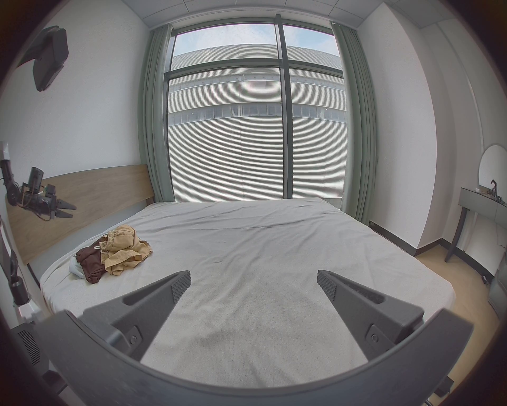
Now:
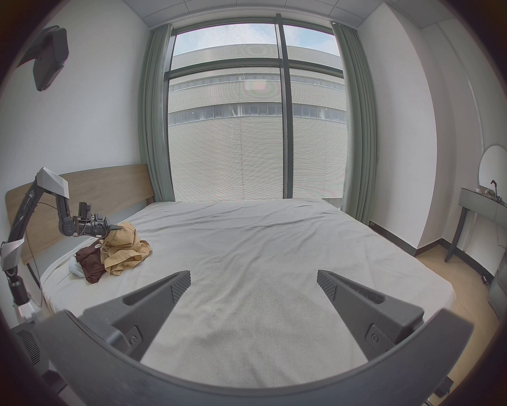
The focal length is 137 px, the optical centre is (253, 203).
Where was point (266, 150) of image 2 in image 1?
[266, 150]
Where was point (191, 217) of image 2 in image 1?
[191, 217]
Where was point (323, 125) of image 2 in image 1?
[323, 125]
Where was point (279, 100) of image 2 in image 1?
[278, 100]
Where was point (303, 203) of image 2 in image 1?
[303, 203]
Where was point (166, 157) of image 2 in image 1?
[166, 158]
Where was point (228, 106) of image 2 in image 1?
[228, 106]
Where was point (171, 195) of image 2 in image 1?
[171, 196]
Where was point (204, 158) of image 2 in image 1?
[204, 159]
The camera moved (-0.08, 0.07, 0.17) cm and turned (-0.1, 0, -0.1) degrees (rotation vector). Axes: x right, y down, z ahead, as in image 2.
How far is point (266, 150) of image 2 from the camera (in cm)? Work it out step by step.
Same point in image 1: (266, 150)
Lens distortion: small
Without the rotation = (266, 150) rotated by (0.1, 0, 0.1) degrees = (266, 150)
Parallax in x = 266 - 266 = 0 px, too small to triangulate
Depth by eye ≈ 150.6 cm
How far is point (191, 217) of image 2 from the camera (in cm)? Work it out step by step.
Same point in image 1: (191, 217)
Lens distortion: small
Without the rotation = (191, 217) rotated by (0.1, 0, 0.1) degrees = (191, 217)
Parallax in x = 191 - 191 = 0 px, too small to triangulate
Depth by eye ≈ 101.5 cm
